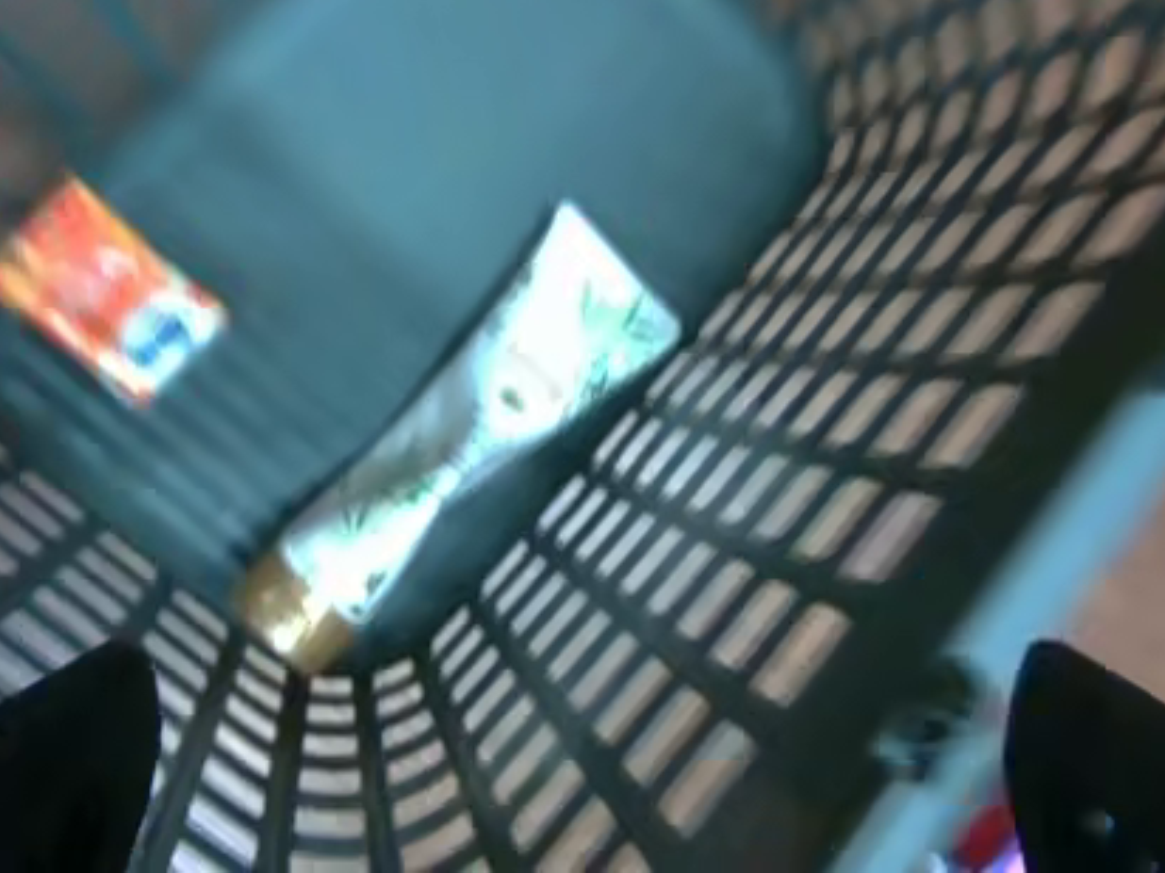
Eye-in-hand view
The real-world length of the small orange packet at (97, 289) comes to approximately seventy-eight millimetres.
The 3D distance between the crinkled silver-and-gold wrapper at (465, 433) and the small orange packet at (97, 289) comes to one hundred forty-five millimetres.
From the lens, the crinkled silver-and-gold wrapper at (465, 433) is about three hundred fifty-seven millimetres away.
The small orange packet at (97, 289) is approximately fifty millimetres in width.
